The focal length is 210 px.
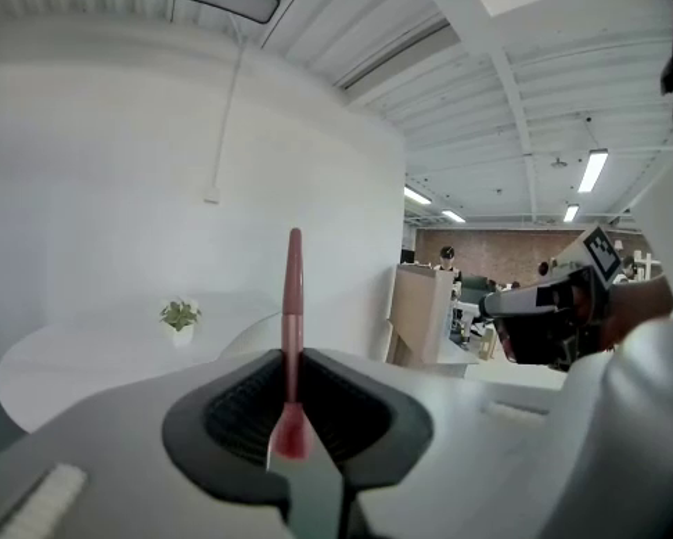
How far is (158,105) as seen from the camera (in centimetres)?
70.8

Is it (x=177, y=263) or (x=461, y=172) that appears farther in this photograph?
(x=461, y=172)

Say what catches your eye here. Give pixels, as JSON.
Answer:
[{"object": "stick", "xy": [294, 299]}]

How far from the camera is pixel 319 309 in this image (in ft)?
5.412

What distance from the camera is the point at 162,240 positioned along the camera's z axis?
88.3cm

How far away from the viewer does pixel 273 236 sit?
1320 mm

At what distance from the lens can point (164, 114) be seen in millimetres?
744

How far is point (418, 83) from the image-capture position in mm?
1443

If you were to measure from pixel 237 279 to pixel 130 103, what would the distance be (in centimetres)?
128.0

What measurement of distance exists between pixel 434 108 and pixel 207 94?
2.111m

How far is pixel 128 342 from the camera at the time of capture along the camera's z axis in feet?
1.320

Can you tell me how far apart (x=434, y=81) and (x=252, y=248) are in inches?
81.52

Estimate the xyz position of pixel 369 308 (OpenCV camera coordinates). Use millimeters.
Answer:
(318, 376, 2052)

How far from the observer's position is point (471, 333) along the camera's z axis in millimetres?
4123

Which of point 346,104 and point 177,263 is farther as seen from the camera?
point 346,104

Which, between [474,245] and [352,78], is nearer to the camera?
[352,78]

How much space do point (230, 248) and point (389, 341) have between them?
1997 mm

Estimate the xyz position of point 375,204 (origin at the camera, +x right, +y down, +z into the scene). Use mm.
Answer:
(390, -616, 1962)
